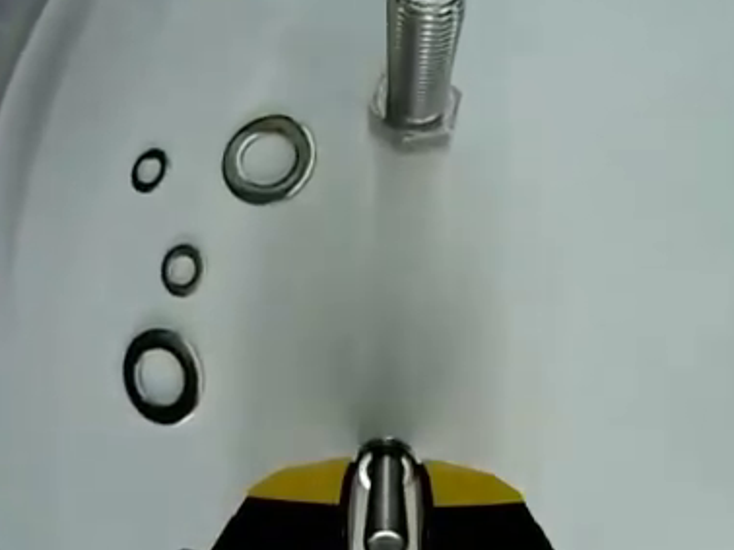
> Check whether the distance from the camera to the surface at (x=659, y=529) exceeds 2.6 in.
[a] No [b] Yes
b
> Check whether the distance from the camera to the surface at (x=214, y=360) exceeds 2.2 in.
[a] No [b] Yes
b
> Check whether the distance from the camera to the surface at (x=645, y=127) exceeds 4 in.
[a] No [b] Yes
b
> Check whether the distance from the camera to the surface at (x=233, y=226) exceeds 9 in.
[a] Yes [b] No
b
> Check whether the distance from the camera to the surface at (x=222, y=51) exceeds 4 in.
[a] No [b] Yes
b
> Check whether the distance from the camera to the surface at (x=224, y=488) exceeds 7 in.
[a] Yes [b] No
b
